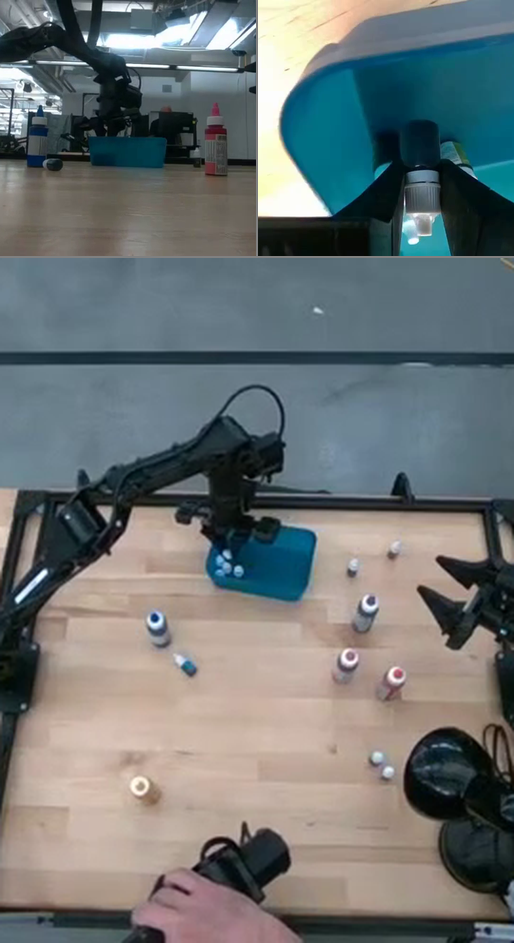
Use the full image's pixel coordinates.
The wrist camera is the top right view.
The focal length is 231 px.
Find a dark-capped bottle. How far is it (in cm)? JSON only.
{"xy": [419, 143], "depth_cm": 10.2}
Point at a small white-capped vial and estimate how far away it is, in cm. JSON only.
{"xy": [421, 202], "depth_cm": 9.1}
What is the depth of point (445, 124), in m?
0.139
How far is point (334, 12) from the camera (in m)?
0.097
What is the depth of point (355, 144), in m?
0.125
